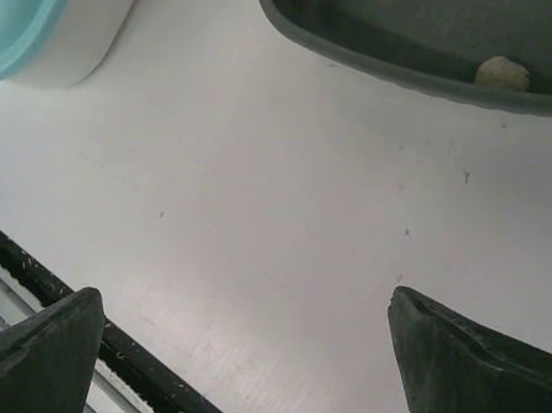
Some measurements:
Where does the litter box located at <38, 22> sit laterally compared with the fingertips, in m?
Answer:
left: 0.152
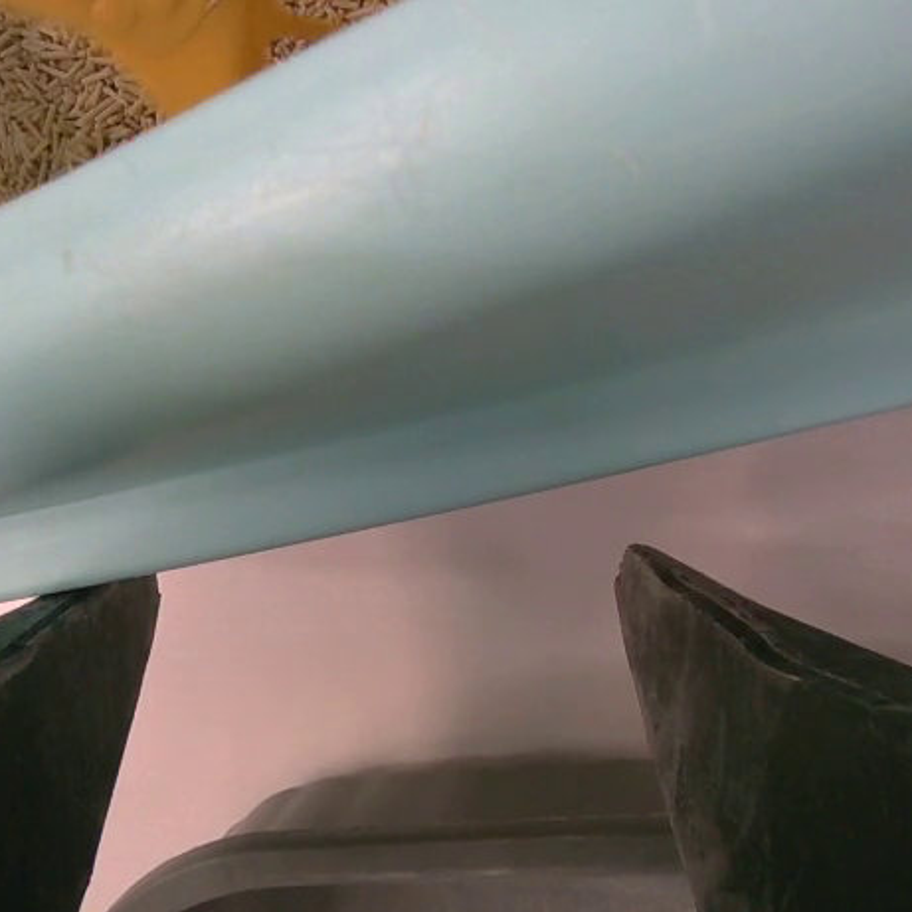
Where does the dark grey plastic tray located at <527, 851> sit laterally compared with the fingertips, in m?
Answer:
right: 0.027
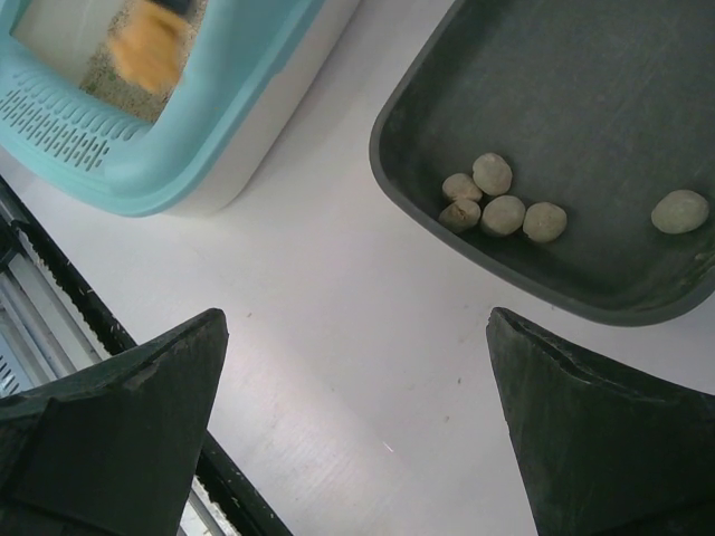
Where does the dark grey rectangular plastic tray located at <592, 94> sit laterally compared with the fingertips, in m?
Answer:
right: 0.195
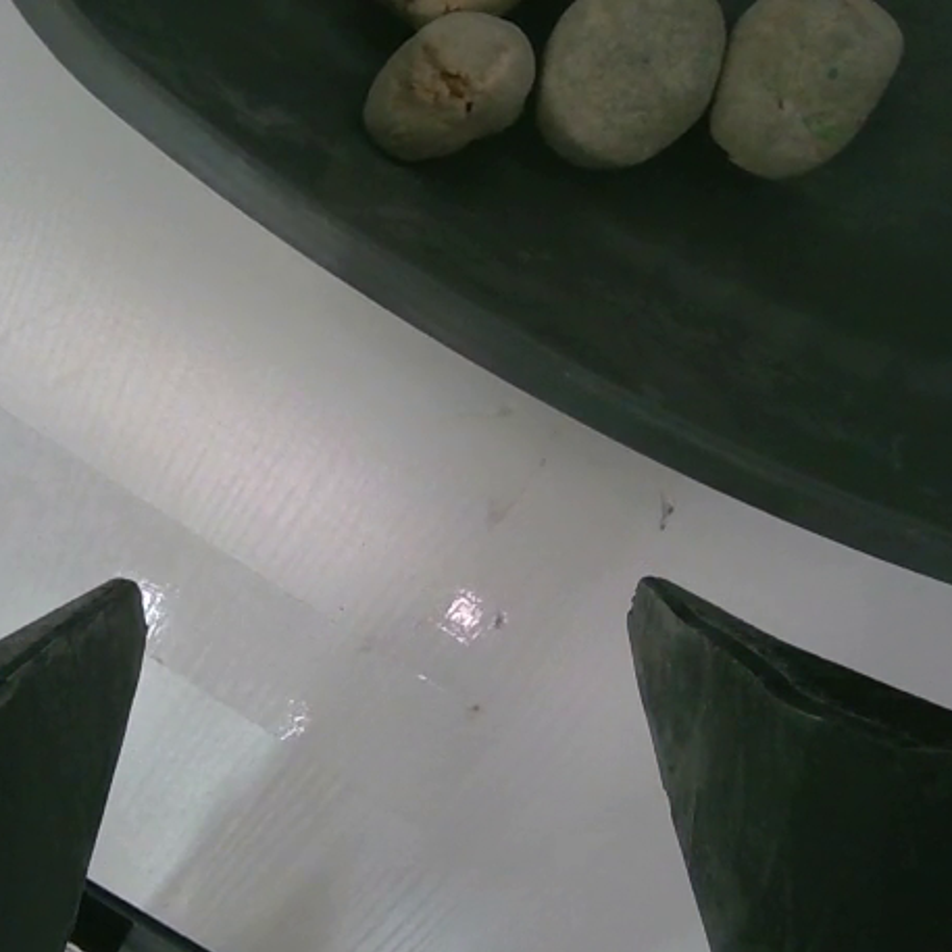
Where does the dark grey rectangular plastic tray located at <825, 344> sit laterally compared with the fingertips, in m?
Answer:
right: 0.093
